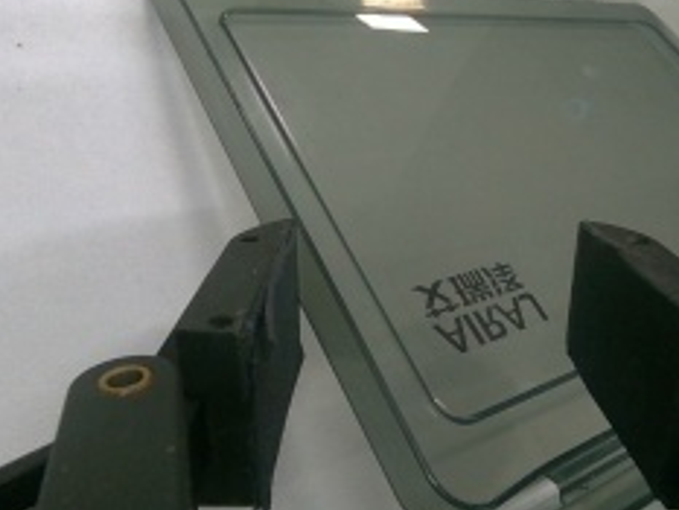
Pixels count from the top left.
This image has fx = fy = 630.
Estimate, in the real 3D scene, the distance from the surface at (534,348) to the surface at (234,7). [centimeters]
~10.7 cm
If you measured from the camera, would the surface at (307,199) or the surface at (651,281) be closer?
the surface at (651,281)
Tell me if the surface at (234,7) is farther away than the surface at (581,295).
yes
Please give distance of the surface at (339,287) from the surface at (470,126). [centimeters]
~7.1 cm
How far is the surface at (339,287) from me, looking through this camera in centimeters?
~12.1 cm
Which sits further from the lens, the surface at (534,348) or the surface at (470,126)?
the surface at (470,126)
